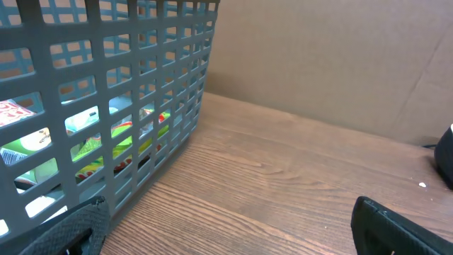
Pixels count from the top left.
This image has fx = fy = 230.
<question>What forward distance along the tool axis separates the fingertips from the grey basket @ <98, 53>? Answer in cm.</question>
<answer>The grey basket @ <98, 53>: 10.6 centimetres.</answer>
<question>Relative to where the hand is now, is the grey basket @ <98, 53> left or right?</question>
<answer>The answer is left.</answer>
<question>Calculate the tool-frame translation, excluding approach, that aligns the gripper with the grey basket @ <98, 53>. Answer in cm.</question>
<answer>Go 9.6 centimetres left and 4.7 centimetres up.</answer>
